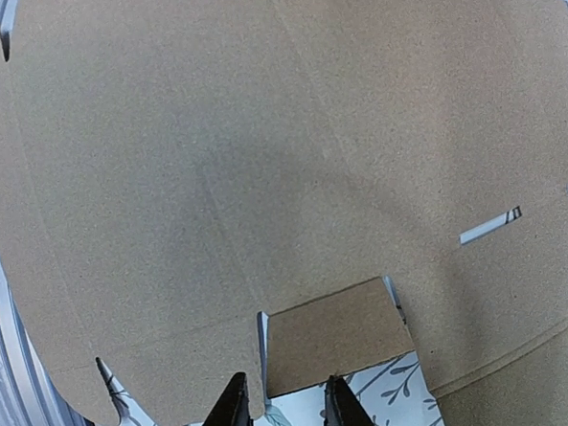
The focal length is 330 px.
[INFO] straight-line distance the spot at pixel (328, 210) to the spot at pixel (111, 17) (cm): 13.5
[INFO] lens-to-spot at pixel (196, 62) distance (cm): 11.9
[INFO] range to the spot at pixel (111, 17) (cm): 12.2
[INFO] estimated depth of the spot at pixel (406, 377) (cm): 11.8
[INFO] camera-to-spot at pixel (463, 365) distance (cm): 11.5
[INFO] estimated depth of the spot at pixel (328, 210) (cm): 11.7
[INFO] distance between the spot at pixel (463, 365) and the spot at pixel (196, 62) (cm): 16.8
